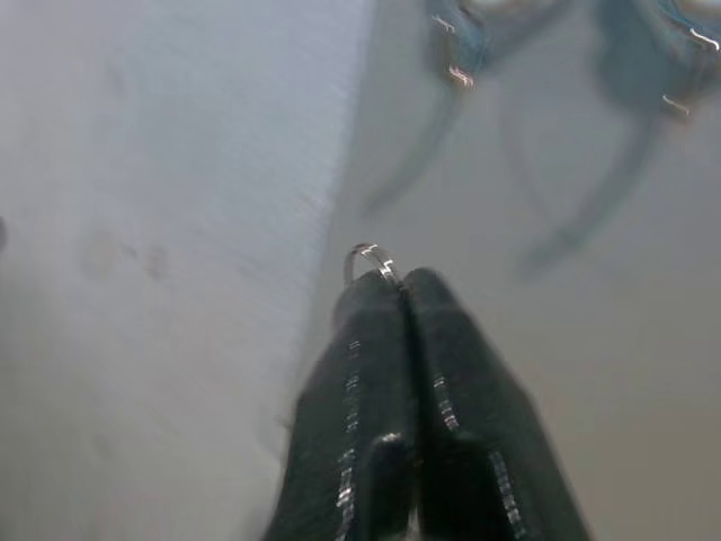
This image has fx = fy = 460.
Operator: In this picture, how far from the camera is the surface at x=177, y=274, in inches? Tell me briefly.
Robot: The distance between the lens and the surface at x=177, y=274 is 12 in.
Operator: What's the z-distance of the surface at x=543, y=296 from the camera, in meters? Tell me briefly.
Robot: The z-distance from the camera to the surface at x=543, y=296 is 0.14 m.
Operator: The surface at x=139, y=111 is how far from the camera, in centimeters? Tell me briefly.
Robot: The surface at x=139, y=111 is at a depth of 31 cm.
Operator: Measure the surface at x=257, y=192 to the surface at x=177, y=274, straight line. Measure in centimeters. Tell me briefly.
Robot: Going straight from the surface at x=257, y=192 to the surface at x=177, y=274 covers 10 cm.
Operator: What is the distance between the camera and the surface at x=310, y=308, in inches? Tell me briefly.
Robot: The estimated depth of the surface at x=310, y=308 from the camera is 8 in.
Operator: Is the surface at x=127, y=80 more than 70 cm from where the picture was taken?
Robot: no
